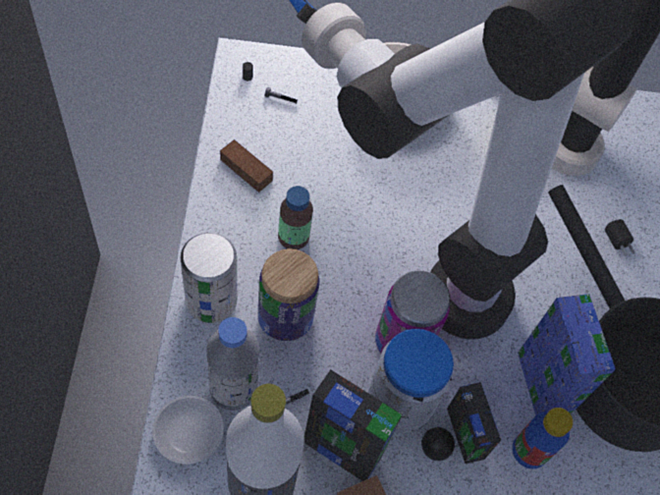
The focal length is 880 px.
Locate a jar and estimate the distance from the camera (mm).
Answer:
[413, 306], 1006 mm

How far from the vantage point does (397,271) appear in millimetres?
1178

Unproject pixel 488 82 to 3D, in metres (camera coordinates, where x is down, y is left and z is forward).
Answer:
(-0.152, -0.147, 0.809)

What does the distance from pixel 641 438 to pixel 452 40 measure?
533mm

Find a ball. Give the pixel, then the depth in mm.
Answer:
[438,444], 1024 mm

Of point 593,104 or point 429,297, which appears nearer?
point 429,297

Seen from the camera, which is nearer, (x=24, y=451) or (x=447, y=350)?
(x=447, y=350)

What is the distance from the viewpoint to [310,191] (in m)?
1.229

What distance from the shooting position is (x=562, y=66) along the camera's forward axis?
71.6 cm

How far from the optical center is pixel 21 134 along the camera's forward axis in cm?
136.7

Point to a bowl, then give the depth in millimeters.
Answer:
[188,429], 1041 millimeters

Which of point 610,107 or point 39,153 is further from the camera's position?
point 39,153

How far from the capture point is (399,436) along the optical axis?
1.064 metres

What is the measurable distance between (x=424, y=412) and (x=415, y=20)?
66.84 inches

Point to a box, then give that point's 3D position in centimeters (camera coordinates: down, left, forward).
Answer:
[349,425], at (18.6, -2.0, 91.6)

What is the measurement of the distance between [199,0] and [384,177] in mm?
1393

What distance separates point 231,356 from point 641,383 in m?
0.542

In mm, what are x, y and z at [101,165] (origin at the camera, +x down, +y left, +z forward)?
(-200, 556, 2140)

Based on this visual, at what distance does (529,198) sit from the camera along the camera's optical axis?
35.92 inches

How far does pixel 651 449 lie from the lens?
107.1 centimetres

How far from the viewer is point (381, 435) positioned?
2.930 feet
